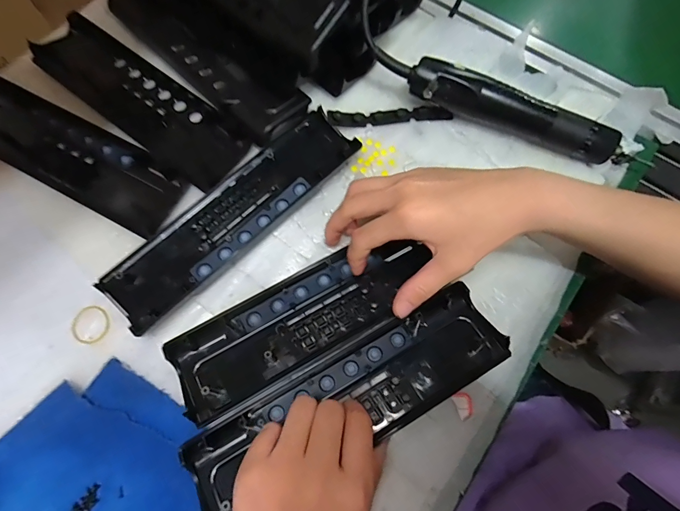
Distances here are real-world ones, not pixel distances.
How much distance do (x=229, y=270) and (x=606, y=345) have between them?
1041mm

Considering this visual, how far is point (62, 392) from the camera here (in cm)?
28.3

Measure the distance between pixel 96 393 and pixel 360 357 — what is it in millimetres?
200

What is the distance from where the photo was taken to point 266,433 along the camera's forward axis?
23.3cm

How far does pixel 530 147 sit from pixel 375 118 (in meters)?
0.152

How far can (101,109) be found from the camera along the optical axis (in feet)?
1.218

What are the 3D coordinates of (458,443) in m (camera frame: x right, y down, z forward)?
(0.091, 0.144, 0.287)

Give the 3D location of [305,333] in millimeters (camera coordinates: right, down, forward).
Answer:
(-28, 63, 300)

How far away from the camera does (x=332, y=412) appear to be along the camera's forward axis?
9.17 inches

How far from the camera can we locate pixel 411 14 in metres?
0.419

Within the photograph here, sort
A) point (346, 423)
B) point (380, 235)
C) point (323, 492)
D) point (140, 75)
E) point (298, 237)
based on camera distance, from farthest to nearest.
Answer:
point (140, 75) → point (298, 237) → point (380, 235) → point (346, 423) → point (323, 492)

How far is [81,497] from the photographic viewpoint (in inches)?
10.42

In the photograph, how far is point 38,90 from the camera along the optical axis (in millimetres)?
365

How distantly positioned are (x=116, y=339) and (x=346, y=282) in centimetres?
19.3

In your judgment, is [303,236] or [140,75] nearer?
[303,236]

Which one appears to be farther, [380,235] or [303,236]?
[303,236]

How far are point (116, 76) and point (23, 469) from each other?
13.92 inches

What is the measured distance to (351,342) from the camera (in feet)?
0.998

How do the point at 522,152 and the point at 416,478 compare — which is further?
the point at 522,152

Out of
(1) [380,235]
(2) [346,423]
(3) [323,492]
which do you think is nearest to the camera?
(3) [323,492]

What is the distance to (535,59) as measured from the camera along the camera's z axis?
1.332 feet

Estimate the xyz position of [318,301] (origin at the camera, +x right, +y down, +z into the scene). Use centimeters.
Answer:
(-1.8, 3.8, 31.3)

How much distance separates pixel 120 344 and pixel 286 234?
0.529ft
